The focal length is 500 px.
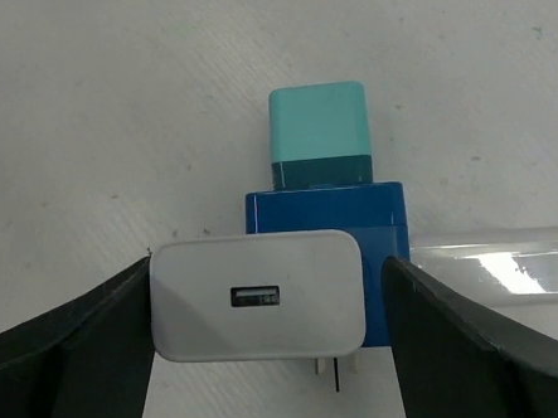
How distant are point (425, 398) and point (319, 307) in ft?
0.103

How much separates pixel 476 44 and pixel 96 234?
209 millimetres

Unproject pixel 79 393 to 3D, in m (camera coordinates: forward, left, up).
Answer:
(0.088, 0.036, -0.033)

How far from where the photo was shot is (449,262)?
183mm

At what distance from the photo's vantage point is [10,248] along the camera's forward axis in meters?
0.247

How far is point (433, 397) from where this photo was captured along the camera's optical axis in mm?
103

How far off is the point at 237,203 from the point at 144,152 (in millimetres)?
53

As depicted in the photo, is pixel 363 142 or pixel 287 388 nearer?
pixel 363 142

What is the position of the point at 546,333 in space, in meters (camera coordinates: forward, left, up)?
(0.228, -0.124, -0.057)

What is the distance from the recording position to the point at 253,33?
248 millimetres

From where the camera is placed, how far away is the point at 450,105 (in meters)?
0.239

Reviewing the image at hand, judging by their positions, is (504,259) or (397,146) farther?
(397,146)

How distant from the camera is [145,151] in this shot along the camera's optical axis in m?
0.247

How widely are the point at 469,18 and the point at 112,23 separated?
0.179 m

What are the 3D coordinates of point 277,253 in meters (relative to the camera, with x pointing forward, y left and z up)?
(0.124, 0.000, -0.011)

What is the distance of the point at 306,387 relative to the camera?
0.233m

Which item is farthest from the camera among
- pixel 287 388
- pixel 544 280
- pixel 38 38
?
pixel 38 38

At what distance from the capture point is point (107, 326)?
103 mm

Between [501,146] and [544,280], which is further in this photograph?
[501,146]

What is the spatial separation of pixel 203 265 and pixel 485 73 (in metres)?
0.183

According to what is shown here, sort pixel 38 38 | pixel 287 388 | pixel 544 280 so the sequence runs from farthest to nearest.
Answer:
pixel 38 38, pixel 287 388, pixel 544 280

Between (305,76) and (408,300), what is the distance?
0.152m

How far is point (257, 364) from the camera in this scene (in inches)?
9.26
